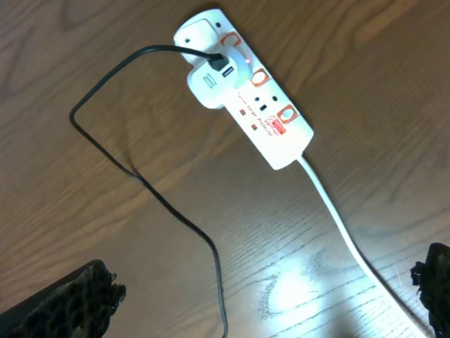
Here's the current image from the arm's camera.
Are the gripper and the socket aligned to within 5cm?
a: No
b: Yes
Answer:
b
Along the line the hand is pointing, how far ahead of the fingertips does the socket lie?
a: 18cm
b: 29cm
Answer:
b
